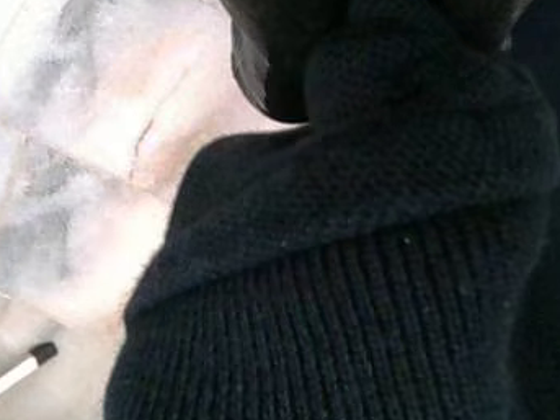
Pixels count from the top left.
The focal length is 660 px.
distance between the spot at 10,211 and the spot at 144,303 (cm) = 90.4
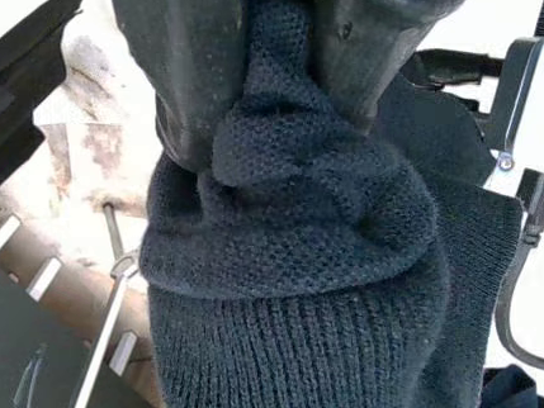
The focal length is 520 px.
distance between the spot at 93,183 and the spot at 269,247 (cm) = 110.2
